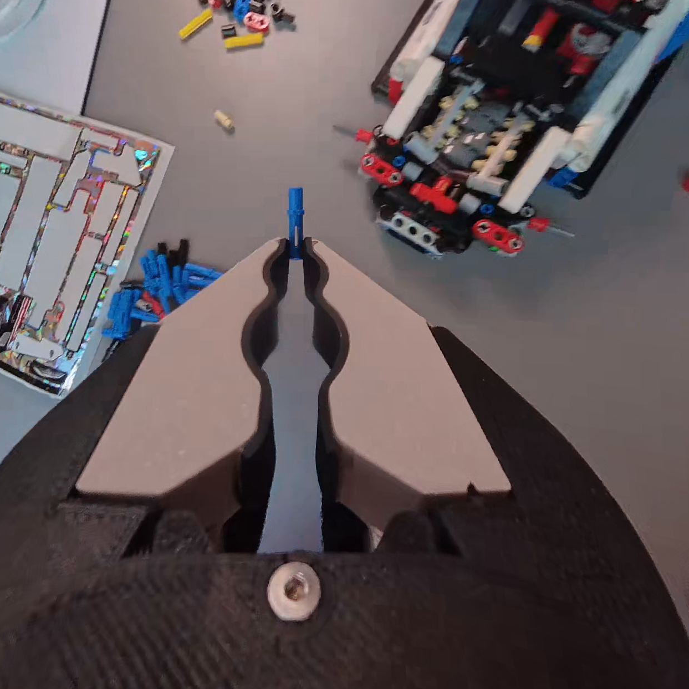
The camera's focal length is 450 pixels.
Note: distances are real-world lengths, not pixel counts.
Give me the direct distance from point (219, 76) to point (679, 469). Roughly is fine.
about 32cm
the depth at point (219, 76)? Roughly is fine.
about 24cm
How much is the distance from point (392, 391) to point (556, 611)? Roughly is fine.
about 4cm
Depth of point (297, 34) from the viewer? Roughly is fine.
about 24cm
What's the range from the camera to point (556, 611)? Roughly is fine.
about 6cm
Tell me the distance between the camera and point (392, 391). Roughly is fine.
about 8cm
